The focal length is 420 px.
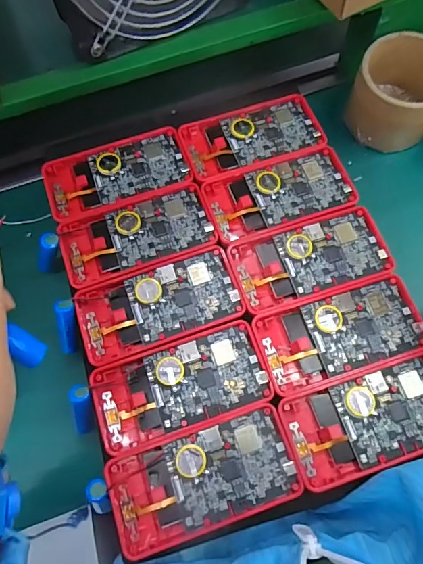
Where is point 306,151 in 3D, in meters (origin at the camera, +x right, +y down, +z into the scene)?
(0.084, -0.115, 0.367)

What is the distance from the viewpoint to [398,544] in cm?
22.7

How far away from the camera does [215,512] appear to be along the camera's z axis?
0.890ft

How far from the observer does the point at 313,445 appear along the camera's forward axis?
28.4cm

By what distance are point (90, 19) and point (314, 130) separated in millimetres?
203

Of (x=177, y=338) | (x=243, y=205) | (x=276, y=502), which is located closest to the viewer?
(x=276, y=502)

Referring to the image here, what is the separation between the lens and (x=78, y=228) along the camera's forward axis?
1.142 ft

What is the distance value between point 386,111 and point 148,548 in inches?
15.42

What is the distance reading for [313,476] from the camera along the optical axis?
0.278 metres

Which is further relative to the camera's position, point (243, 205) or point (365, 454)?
point (243, 205)

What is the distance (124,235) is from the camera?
0.341 metres

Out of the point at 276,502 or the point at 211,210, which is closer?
the point at 276,502

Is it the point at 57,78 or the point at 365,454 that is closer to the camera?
the point at 365,454

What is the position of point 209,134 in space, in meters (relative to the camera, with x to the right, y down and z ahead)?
(-0.002, -0.135, 0.380)

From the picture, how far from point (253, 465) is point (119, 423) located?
0.098 m

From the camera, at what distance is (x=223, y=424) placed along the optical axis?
290 millimetres

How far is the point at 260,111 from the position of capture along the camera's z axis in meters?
0.383

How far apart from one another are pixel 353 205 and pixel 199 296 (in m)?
0.151

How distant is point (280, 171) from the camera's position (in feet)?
1.180

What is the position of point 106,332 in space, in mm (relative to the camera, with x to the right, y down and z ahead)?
(-81, 39, 319)

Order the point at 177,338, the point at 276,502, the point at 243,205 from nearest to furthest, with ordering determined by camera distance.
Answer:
the point at 276,502
the point at 177,338
the point at 243,205

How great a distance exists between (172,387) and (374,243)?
0.646 feet
